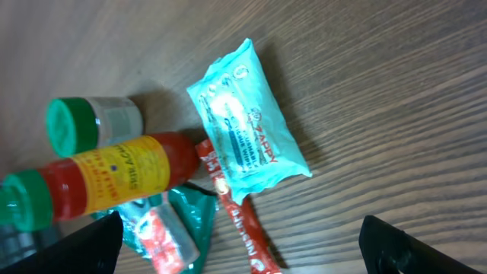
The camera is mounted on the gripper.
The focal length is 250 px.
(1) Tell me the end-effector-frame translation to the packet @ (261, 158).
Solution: right by 0.6 inches, down by 1.0 inches and forward by 3.8 inches
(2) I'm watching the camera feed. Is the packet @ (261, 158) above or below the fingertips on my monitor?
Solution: above
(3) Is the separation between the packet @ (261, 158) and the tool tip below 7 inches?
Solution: yes
